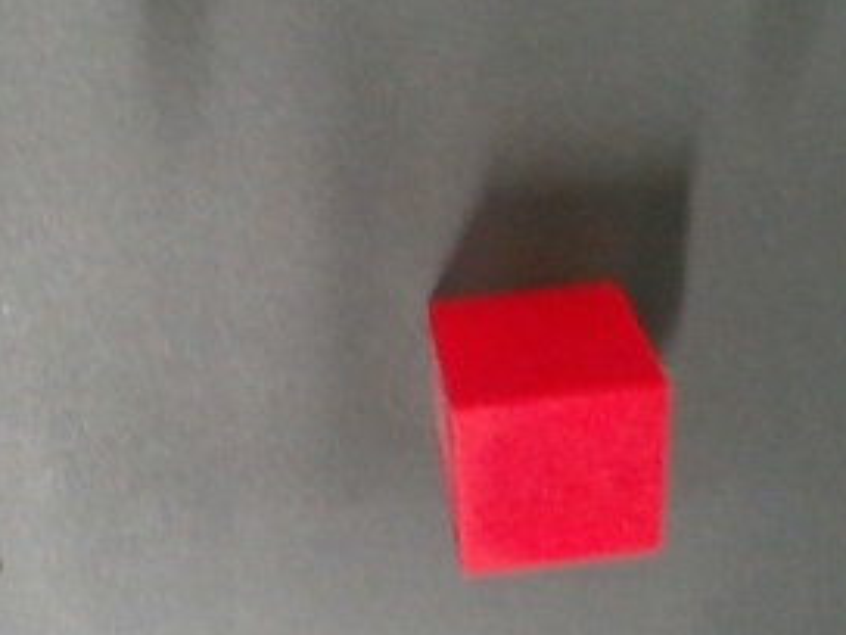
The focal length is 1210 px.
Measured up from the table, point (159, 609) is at 0cm.
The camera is 19cm above the table.
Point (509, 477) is 4cm above the table.
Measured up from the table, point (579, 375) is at 3cm.
